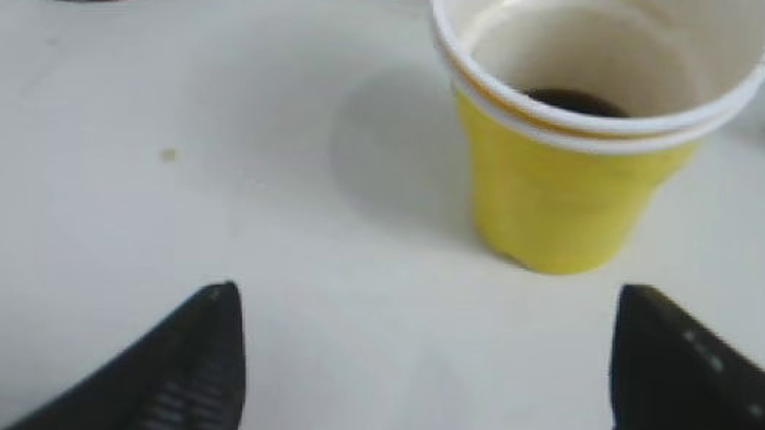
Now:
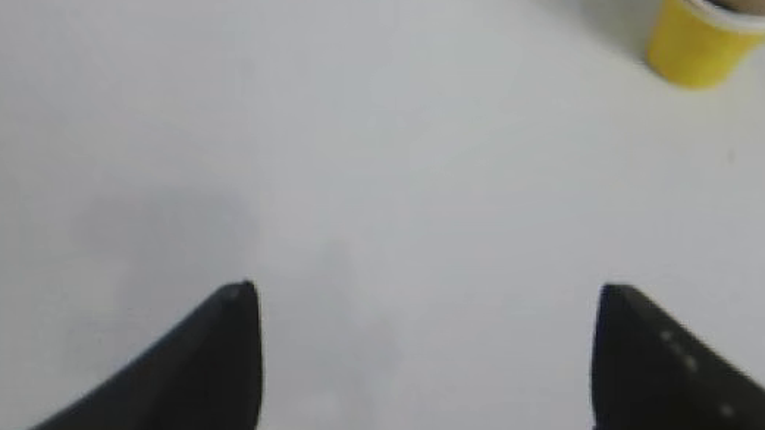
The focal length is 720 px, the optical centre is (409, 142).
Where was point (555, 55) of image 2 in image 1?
[310, 290]
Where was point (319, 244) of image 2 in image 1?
out of view
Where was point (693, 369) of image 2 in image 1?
on the gripper
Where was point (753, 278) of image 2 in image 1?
out of view
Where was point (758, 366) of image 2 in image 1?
out of view
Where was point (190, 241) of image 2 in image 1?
out of view
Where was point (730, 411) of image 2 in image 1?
on the gripper
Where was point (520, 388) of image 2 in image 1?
out of view
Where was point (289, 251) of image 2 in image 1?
out of view
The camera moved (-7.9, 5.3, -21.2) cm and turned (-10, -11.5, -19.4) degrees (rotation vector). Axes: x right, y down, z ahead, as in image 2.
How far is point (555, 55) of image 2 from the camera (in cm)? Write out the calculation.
Match in image 1: (310, 290)
Lens distortion: small
With the camera's turn undone = (310, 290) rotated by (10, 11.5, 19.4) degrees = (432, 147)
Parallax in x = 432 − 555 = -123 px
Pixels from centre = 432 − 409 = 23 px
Depth = (focal length × move right − pixels from centre × move ahead) ÷ parallax = (720 × (-7.9) − 23 × (-21.2)) ÷ (-123) = (-5688 − (-487.6)) ÷ (-123) = -5200.4 ÷ (-123) = 42.3 cm
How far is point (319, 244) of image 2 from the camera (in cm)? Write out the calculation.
Match in image 1: out of view, so can't triangulate
Depth ≈ 37.1 cm
